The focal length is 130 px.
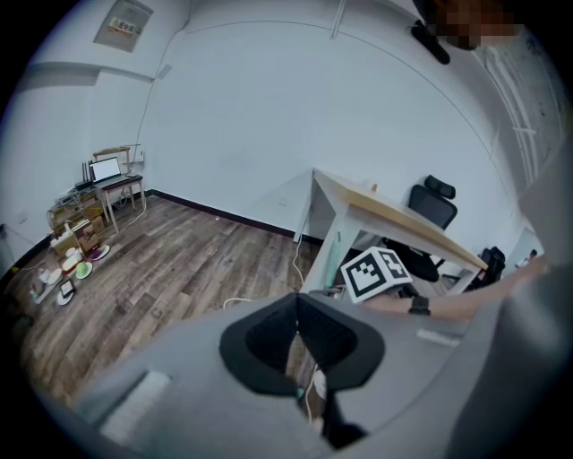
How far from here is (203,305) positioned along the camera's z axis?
1.980 feet

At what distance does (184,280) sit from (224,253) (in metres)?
0.35

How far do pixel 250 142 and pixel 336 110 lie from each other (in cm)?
77.3

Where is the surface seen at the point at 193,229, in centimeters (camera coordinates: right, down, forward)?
(-89.3, 2.0, 107.2)

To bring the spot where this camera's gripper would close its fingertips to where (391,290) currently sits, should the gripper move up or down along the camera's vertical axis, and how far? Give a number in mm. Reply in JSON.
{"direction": "down", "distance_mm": 35}

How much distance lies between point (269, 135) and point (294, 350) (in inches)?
59.00

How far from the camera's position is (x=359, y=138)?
95.9cm

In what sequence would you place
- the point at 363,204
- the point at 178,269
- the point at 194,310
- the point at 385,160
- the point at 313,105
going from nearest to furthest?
1. the point at 363,204
2. the point at 194,310
3. the point at 178,269
4. the point at 313,105
5. the point at 385,160

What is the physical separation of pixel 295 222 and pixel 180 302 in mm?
1131

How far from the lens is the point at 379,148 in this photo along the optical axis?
0.97 metres

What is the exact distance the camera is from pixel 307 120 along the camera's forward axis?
0.93 meters

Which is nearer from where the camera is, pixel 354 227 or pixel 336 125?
pixel 354 227

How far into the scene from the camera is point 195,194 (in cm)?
127.9

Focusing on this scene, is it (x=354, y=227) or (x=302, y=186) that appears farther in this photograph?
(x=302, y=186)

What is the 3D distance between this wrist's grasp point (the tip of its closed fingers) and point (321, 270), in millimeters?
251

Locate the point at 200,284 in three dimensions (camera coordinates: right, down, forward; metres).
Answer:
(-0.559, 0.347, 0.695)

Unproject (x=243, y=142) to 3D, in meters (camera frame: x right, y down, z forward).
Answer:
(-0.421, -0.755, 1.035)

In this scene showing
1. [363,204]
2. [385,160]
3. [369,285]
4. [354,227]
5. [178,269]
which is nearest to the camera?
[369,285]

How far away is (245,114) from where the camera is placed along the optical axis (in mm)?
920

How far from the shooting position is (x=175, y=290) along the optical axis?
0.59 meters

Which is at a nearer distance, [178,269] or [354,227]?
[354,227]

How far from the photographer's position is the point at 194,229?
3.565 feet

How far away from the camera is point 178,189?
49.26 inches

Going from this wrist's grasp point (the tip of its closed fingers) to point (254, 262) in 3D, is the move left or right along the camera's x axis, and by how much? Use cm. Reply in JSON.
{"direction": "left", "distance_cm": 29.5}

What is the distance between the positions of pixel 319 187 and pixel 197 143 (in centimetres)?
126.3

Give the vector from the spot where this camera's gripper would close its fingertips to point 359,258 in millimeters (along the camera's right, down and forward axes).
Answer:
(99, -4, 88)

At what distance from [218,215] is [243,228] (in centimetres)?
33.2
